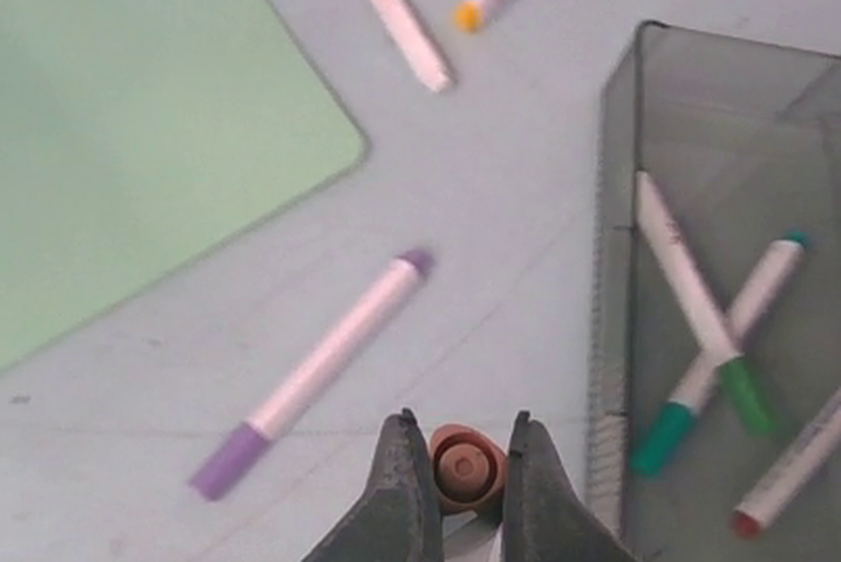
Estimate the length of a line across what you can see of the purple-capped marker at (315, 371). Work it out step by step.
True span ≈ 12.7 cm
Edge pixels: (200, 493), (427, 254)
Span in the image = √((427 - 200)² + (493 - 254)²) = 330 px
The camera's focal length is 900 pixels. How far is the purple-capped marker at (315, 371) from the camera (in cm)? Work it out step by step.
Depth = focal length · true span / span in the image = 900 · 12.7 / 330 = 34.6 cm
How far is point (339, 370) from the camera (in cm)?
34.9
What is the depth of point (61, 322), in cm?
33.5
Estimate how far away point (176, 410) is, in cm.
33.6
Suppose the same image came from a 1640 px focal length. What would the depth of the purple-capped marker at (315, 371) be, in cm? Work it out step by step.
Depth = focal length · true span / span in the image = 1640 · 12.7 / 330 = 63.1 cm
